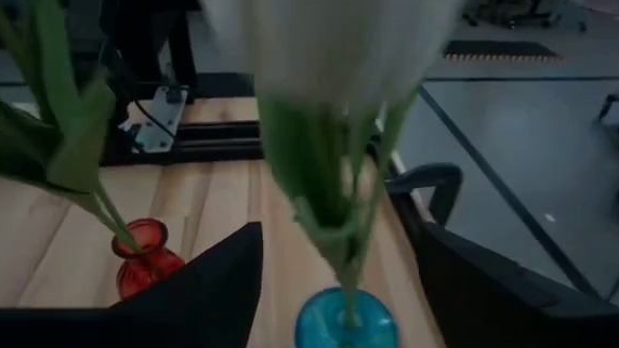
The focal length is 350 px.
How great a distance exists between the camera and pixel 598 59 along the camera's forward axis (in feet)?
10.193

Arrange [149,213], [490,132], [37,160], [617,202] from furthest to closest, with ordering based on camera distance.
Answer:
1. [490,132]
2. [617,202]
3. [149,213]
4. [37,160]

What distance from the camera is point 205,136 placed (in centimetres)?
51.0

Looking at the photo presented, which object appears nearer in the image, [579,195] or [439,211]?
[439,211]

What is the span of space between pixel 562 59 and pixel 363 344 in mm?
3777

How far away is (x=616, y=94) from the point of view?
7.793 ft

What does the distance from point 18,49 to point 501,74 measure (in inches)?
127.90

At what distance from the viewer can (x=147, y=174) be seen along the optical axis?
0.457 metres

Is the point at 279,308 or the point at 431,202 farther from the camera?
the point at 431,202

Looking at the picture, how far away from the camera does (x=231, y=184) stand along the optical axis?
45.1 cm

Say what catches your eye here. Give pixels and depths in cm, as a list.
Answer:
- white tulip [328, 45]: 7.8 cm

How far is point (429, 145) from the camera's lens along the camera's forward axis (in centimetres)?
203.7

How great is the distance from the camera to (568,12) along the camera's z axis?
402.9 centimetres

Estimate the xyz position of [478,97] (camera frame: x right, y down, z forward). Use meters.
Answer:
(1.208, -0.545, 2.497)

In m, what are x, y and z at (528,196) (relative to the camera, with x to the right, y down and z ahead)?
(1.087, 0.110, 1.728)

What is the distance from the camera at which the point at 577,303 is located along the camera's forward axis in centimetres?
6.0

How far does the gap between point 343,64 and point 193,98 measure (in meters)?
0.566

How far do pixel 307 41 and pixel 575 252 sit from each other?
181.9 centimetres
